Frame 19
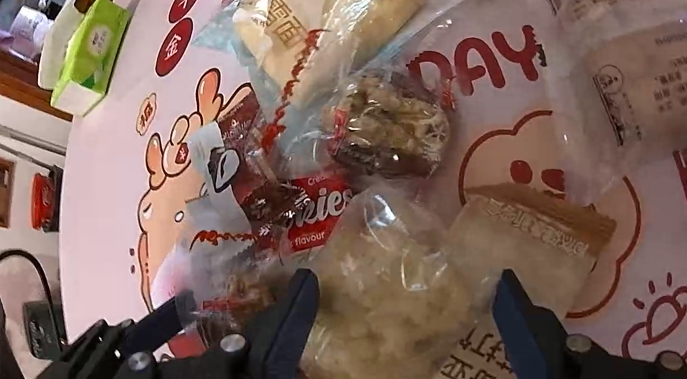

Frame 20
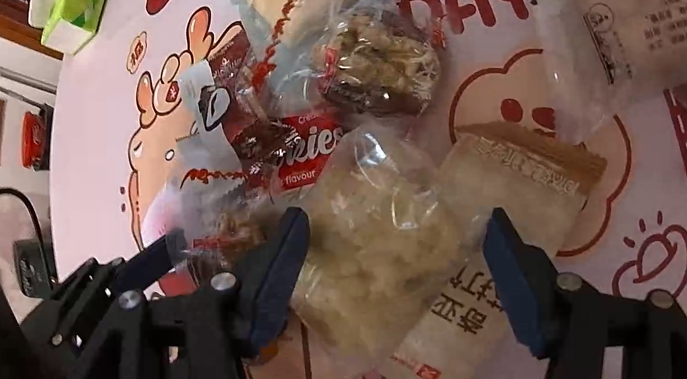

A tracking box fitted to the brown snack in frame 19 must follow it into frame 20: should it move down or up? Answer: up
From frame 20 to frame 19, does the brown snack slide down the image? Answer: yes
